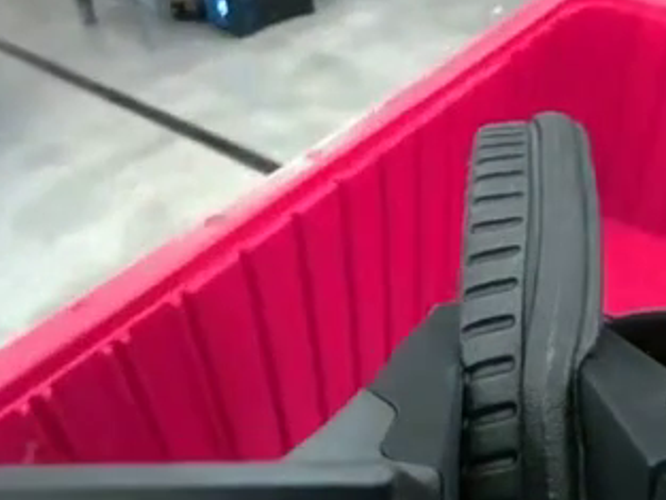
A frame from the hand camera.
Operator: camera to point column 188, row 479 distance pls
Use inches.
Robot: Point column 188, row 479 appears at a camera distance of 1.5 inches.
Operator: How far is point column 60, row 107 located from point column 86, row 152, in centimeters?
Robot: The straight-line distance between point column 60, row 107 and point column 86, row 152 is 43.8 centimeters.
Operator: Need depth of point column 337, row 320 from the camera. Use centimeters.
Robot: Point column 337, row 320 has a depth from the camera of 39.2 centimeters.
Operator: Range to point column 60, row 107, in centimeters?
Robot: Looking through the camera, point column 60, row 107 is about 298.4 centimeters away.
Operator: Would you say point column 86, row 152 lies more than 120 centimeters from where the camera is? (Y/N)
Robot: Y.
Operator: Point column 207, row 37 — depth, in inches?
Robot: Looking through the camera, point column 207, row 37 is about 135.2 inches away.
